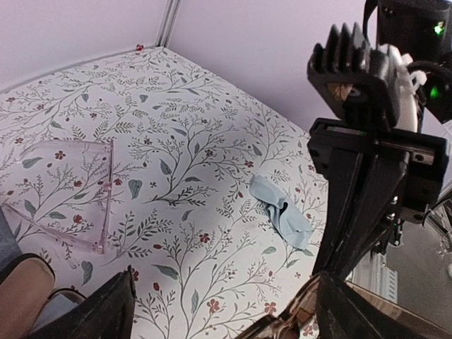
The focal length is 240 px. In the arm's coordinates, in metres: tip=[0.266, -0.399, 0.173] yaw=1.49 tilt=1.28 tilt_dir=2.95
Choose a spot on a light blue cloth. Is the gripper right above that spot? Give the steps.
Light blue cloth: at (294, 227)
Where the gripper would land: (165, 330)
Error right in the picture ~ 0.178 m
Error up in the picture ~ 0.165 m
Picture right, in the arm's axes = (cos(yaw), sin(yaw)) = (cos(1.49), sin(1.49)) = (0.081, 0.997)
Picture up, in the arm's axes = (-sin(yaw), cos(yaw)) = (-0.997, 0.081)
Move = error right * picture right + error up * picture up = 0.178 * (0.081, 0.997) + 0.165 * (-0.997, 0.081) = (-0.150, 0.191) m
Target = tip + move = (0.266, -0.399) + (-0.150, 0.191) = (0.116, -0.208) m
Length of the move = sqrt((-0.150)**2 + 0.191**2) = 0.243 m
Lined up (within 0.02 m)? 0.243 >= 0.02, so no
